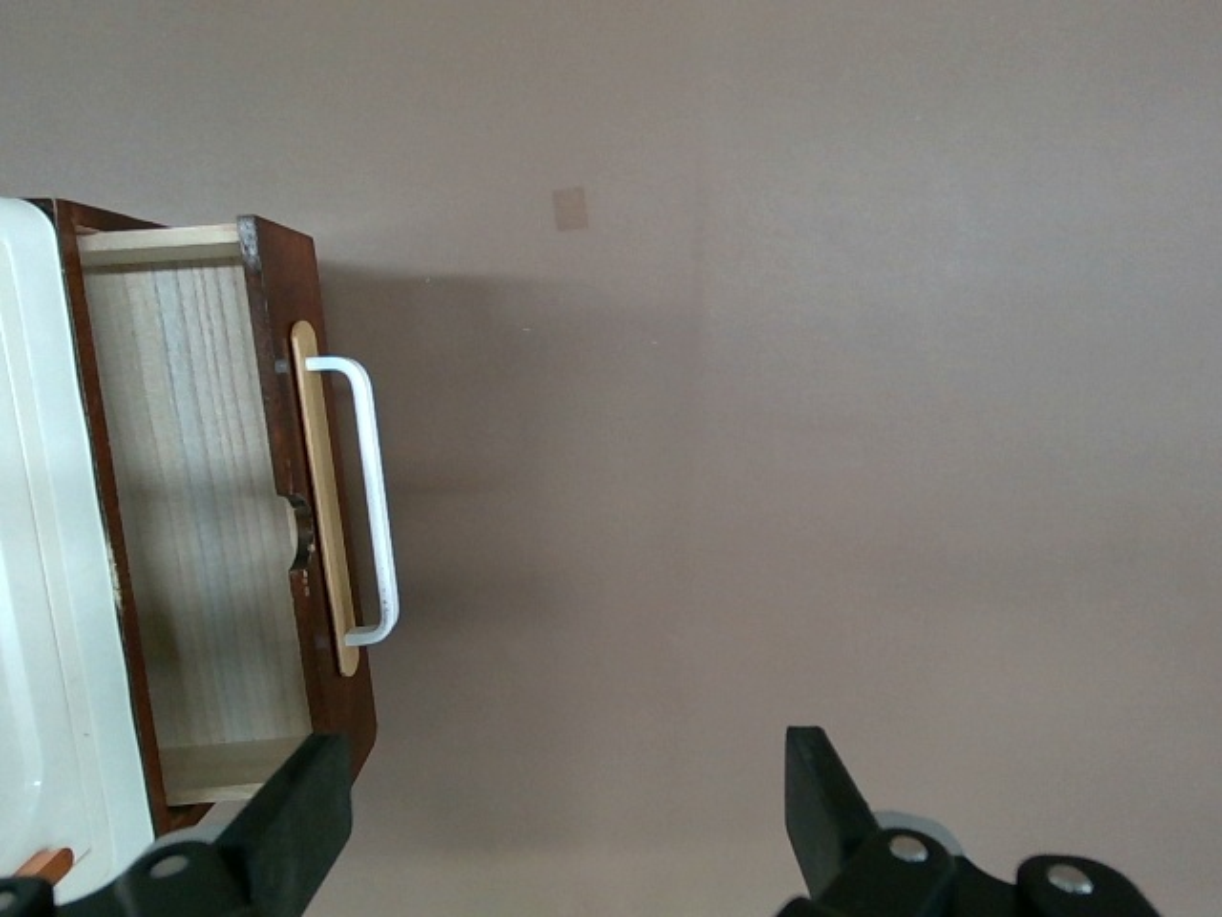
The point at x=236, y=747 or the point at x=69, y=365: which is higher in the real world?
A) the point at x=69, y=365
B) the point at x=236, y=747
A

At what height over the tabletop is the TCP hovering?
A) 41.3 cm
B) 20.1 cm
A

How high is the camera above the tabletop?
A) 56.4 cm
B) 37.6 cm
A

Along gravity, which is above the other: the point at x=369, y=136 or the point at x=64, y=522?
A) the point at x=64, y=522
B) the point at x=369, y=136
A

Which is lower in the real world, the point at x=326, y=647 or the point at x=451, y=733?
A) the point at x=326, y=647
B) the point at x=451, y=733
B

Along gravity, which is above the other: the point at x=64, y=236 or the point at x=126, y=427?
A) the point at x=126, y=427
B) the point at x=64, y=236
B

